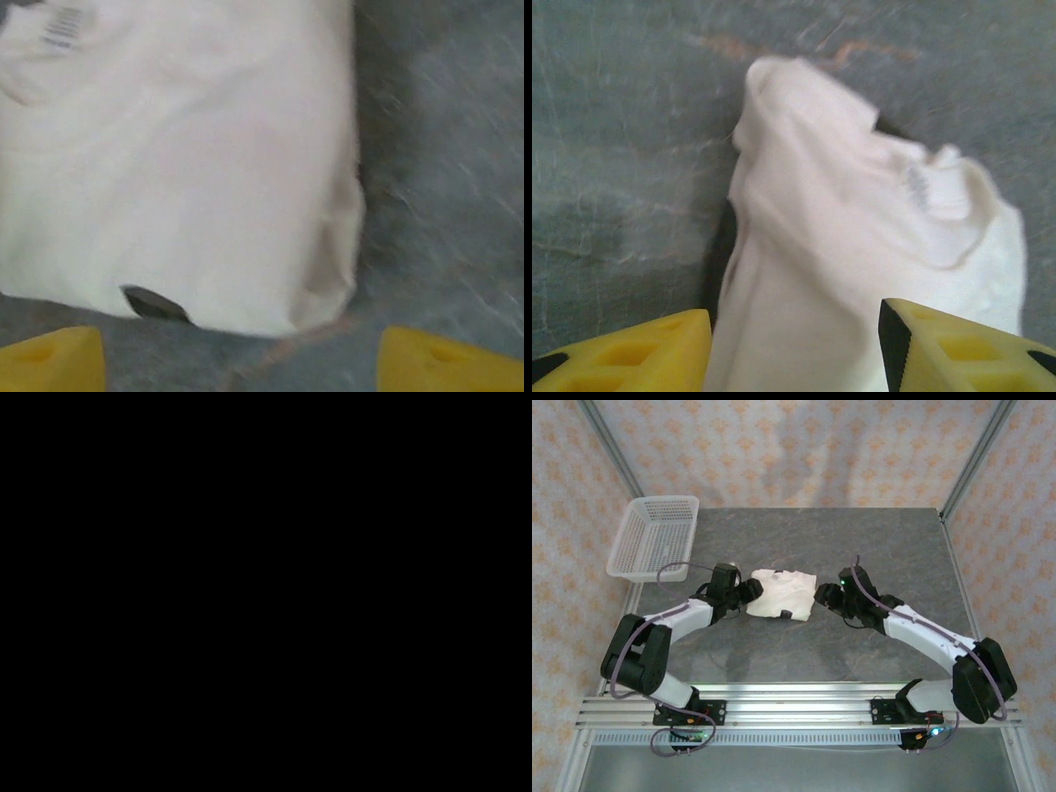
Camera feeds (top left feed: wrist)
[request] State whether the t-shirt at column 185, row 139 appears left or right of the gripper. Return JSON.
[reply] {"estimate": "left"}
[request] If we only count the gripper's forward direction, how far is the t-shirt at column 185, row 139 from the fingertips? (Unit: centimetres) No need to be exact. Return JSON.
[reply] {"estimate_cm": 12}
